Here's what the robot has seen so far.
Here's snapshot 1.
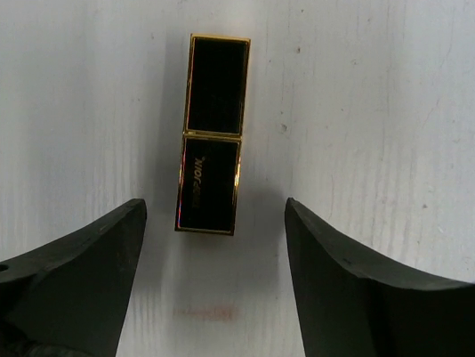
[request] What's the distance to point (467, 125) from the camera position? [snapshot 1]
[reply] Approx. 0.156 m
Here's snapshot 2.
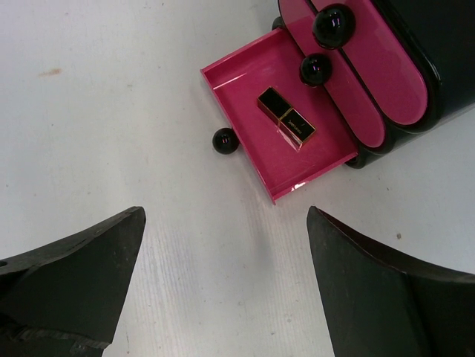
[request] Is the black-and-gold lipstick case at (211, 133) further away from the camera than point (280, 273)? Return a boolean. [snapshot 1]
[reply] False
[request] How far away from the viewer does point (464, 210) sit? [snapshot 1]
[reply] Approx. 0.158 m
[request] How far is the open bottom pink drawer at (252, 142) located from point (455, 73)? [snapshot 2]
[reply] Approx. 0.207 m
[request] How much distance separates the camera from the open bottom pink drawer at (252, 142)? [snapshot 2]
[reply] Approx. 0.345 m
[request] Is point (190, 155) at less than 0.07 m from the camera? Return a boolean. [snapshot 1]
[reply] False
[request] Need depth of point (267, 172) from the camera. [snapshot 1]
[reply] Approx. 0.153 m
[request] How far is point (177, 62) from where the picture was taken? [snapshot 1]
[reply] Approx. 0.148 m
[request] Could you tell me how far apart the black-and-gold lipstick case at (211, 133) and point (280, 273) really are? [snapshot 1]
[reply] Approx. 0.071 m
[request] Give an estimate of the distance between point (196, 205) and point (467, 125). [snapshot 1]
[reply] Approx. 0.125 m
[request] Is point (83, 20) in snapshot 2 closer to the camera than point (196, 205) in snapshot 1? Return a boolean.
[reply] False
